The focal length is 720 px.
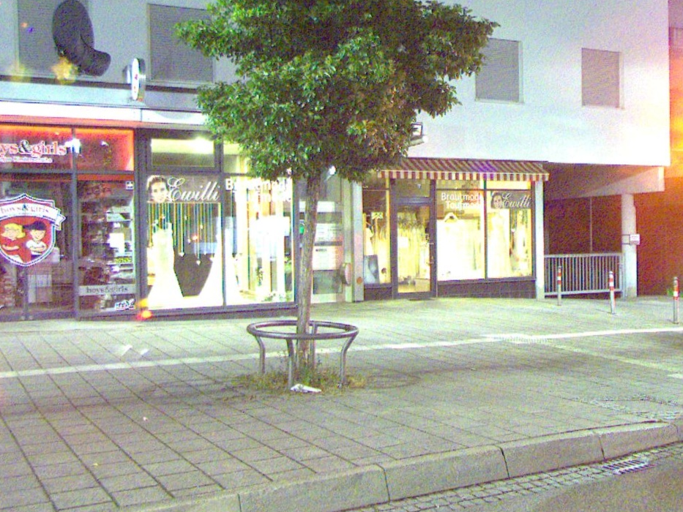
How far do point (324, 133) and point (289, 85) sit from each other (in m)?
0.55

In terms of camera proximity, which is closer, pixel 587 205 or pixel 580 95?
pixel 580 95

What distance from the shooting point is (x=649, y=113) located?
20.0 meters

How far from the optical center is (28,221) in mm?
11235

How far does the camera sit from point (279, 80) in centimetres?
643

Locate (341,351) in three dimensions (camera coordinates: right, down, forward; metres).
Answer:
(0.00, 1.18, 9.28)

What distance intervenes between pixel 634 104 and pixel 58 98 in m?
15.4

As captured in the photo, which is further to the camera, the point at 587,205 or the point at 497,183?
the point at 587,205

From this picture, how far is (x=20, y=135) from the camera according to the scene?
1275 cm

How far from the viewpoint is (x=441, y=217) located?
62.1 feet

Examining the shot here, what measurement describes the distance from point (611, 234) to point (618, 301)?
7064 millimetres

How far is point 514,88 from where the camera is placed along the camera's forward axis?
18323 mm

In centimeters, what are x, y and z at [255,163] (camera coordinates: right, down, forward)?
(-85, -87, 702)

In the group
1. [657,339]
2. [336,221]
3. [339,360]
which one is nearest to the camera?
[339,360]

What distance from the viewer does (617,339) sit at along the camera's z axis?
1106 cm

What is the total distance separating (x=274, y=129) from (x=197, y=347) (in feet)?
11.8

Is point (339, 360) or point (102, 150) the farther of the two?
point (102, 150)

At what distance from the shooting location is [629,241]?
21525mm

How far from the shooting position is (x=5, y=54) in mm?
13710

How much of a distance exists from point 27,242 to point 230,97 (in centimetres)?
620

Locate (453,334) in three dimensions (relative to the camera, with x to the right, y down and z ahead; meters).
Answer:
(1.70, 1.14, 10.95)

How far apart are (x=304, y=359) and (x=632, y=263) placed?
55.2 feet

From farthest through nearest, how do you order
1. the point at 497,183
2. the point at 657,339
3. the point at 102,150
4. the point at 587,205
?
1. the point at 587,205
2. the point at 497,183
3. the point at 102,150
4. the point at 657,339
